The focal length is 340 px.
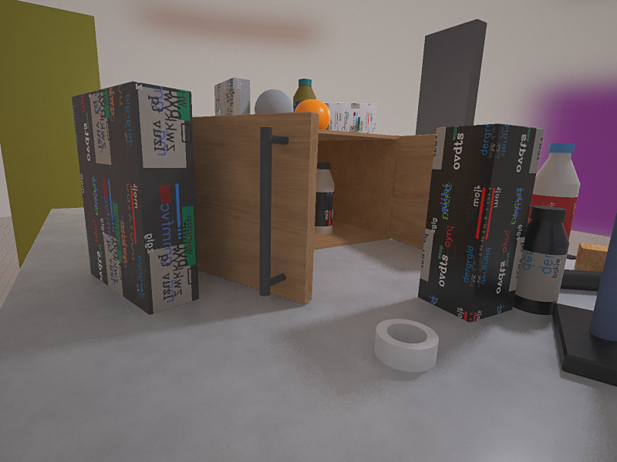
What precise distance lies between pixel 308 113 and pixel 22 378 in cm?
30.1

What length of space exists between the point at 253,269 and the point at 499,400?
26.2 centimetres

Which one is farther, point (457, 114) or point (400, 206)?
point (457, 114)

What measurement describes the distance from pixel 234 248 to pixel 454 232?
244 millimetres

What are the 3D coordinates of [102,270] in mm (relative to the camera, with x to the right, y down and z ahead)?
(-242, 47, 402)

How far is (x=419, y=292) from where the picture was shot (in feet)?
1.29

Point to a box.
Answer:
(477, 217)

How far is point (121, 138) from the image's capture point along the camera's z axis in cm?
31.5

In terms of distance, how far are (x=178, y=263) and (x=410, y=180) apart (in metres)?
0.43

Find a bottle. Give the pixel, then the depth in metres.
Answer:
(542, 261), 0.352 metres

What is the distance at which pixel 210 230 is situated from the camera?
16.75 inches

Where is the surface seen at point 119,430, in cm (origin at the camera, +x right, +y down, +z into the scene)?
(-10.8, 11.3, 19.5)

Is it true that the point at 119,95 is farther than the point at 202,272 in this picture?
No

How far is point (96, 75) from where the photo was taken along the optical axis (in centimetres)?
165.2

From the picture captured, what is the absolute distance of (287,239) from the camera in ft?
1.18

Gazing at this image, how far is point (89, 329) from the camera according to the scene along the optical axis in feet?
0.99

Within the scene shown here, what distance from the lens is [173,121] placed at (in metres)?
0.32

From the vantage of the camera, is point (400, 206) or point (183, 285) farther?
point (400, 206)

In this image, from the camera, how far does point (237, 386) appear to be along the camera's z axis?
0.23 meters
